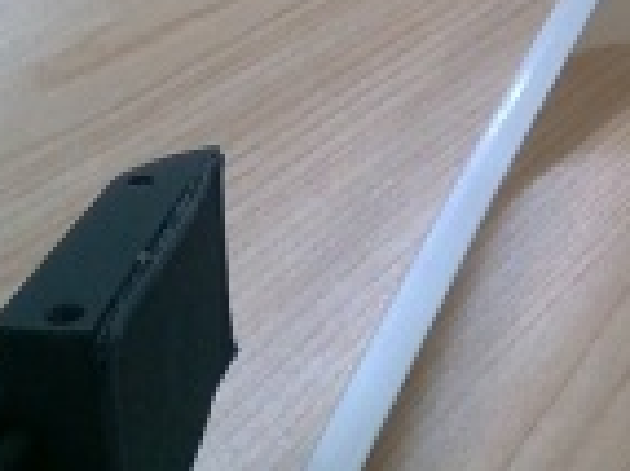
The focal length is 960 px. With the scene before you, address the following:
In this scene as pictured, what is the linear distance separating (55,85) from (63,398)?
114mm

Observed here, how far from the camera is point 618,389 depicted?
151 millimetres

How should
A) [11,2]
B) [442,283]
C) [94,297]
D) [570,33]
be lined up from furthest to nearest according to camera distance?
[11,2]
[570,33]
[442,283]
[94,297]

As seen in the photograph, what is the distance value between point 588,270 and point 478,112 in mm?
38

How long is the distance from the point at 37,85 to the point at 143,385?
0.11 meters

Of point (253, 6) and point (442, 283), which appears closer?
point (442, 283)

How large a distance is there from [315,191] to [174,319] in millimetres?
85

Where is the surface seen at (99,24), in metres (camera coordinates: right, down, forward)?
(-0.040, -0.040, 0.183)

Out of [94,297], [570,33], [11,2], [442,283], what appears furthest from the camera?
[11,2]

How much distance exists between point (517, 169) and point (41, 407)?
0.12 meters

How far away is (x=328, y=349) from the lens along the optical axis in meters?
0.15

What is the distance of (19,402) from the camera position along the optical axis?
0.237 feet

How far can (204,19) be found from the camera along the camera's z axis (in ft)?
0.61

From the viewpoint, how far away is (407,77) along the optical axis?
0.600 ft

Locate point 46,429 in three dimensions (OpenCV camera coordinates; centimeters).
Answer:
(-1.9, 1.4, 7.2)

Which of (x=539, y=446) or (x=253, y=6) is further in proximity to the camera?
(x=253, y=6)

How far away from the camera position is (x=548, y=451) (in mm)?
145

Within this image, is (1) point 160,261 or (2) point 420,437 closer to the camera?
(1) point 160,261

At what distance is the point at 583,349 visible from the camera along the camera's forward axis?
0.508 feet

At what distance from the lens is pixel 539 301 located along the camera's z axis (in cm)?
15.9

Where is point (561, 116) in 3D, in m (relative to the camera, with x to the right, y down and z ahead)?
(0.048, -0.023, 0.180)

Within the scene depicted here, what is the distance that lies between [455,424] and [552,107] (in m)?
0.07

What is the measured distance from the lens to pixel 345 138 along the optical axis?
174mm
